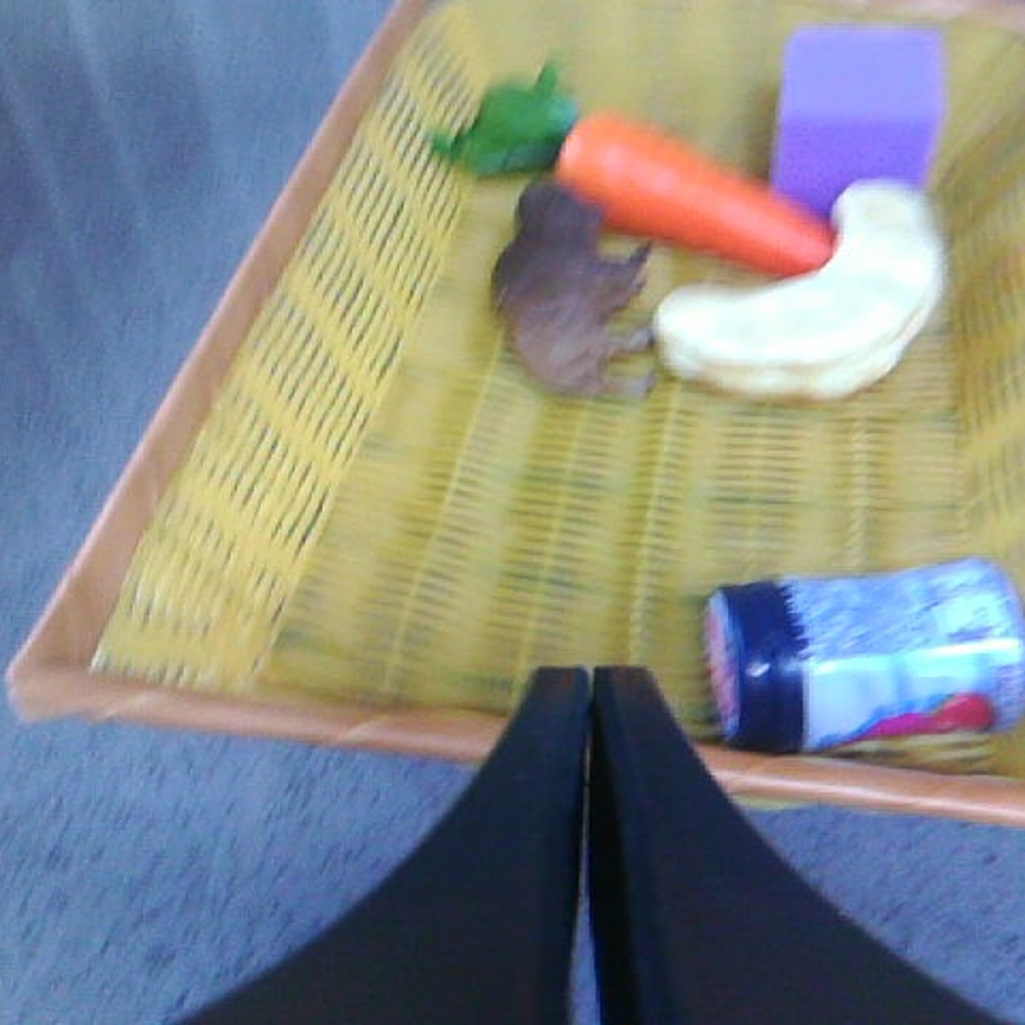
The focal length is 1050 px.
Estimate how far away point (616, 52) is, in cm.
48.8
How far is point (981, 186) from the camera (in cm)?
44.8
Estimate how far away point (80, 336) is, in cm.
42.5
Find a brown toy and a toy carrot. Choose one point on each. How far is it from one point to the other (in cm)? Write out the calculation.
Brown toy: at (556, 289), depth ≈ 39.8 cm
Toy carrot: at (660, 191), depth ≈ 42.7 cm
Offset across the image ≈ 6.1 cm
Depth offset = 42.7 - 39.8 = 2.9 cm
Distance = sqrt(offset across the image^2 + depth offset^2) = sqrt(6.1^2 + 2.9^2) = 6.8 cm
